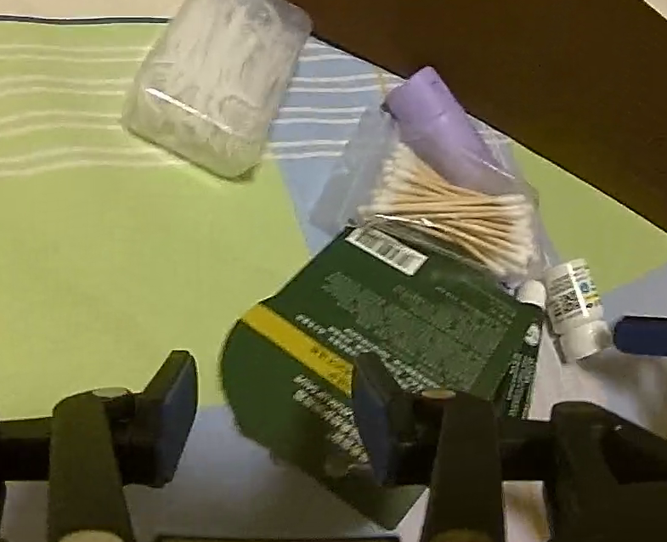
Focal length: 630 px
Looking at this photo, is the spot at pixel 594,102 or the spot at pixel 31,330 farther from where the picture was taken? Answer: I think the spot at pixel 594,102.
Judging by depth only, is the spot at pixel 423,109 nearer to the viewer than the spot at pixel 191,6? Yes or no? Answer: No.
does the camera sit more than 20 cm from the spot at pixel 624,411
Yes or no? Answer: Yes.
Need to know the nearer one: the spot at pixel 183,36 or the spot at pixel 598,493. Answer: Looks like the spot at pixel 598,493.
